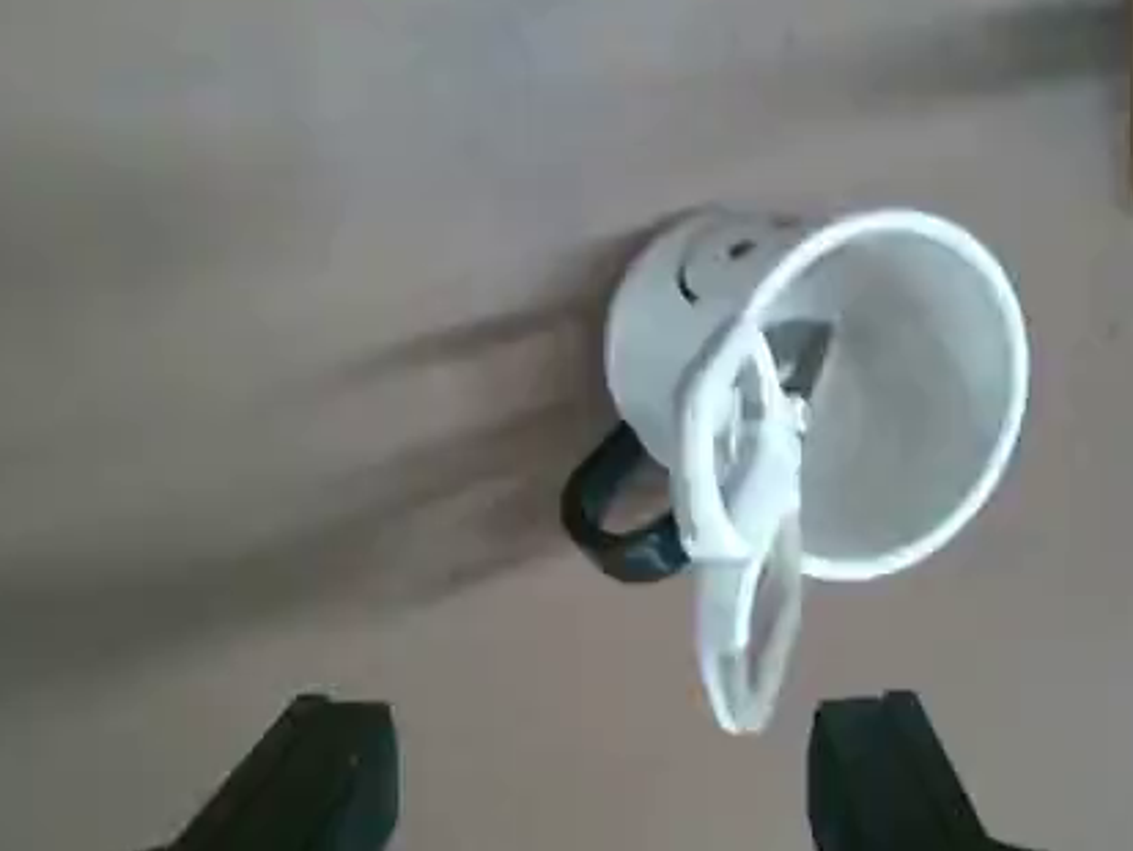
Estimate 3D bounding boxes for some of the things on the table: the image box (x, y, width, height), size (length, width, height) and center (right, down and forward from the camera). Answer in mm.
- white mug: [562, 209, 467, 524]; [123, 92, 139]; [57, -6, 270] mm

